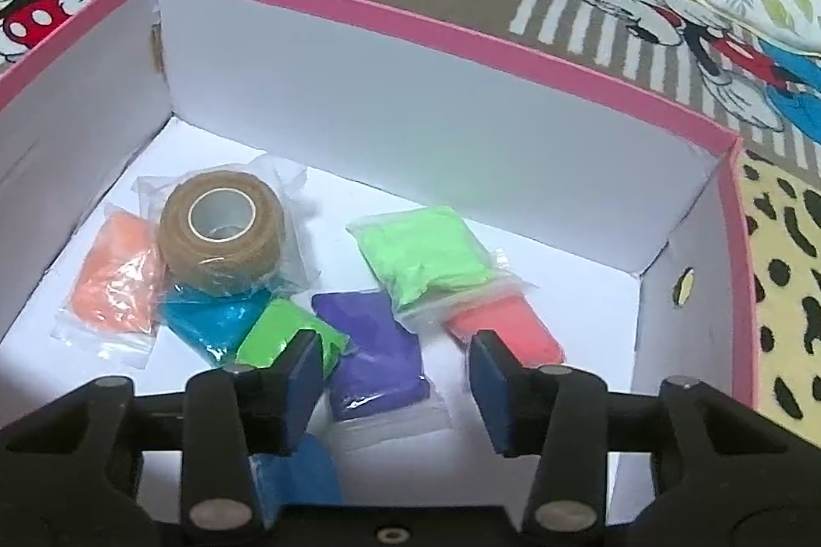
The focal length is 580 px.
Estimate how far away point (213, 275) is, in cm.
22.1
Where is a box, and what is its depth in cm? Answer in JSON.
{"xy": [606, 191], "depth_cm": 25.6}
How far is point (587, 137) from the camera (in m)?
0.238
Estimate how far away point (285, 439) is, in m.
0.093
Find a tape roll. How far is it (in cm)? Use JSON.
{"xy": [224, 223], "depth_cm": 23.1}
